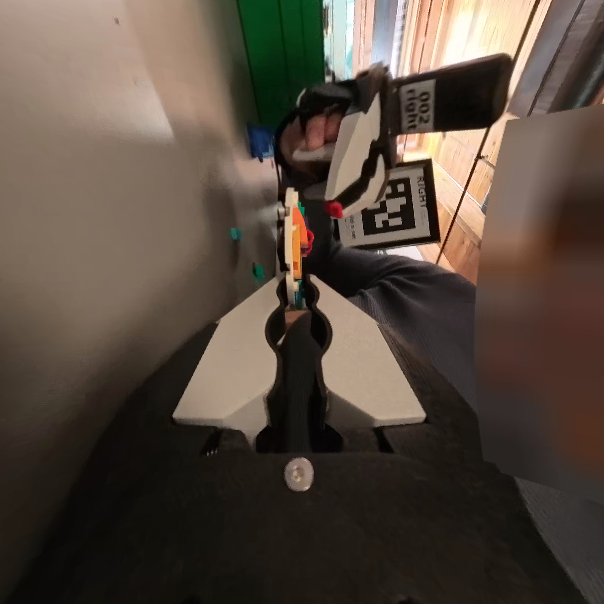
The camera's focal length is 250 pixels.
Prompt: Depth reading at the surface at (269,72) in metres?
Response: I'd estimate 0.35m.

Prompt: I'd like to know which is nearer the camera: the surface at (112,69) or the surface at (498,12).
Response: The surface at (112,69) is closest.

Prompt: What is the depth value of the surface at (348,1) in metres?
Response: The camera is 4.32m from the surface at (348,1).

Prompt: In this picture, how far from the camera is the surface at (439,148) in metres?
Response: Roughly 4.81m.

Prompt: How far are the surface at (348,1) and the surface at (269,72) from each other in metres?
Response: Approximately 6.29m.

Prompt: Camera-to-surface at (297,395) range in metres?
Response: Looks like 0.24m.

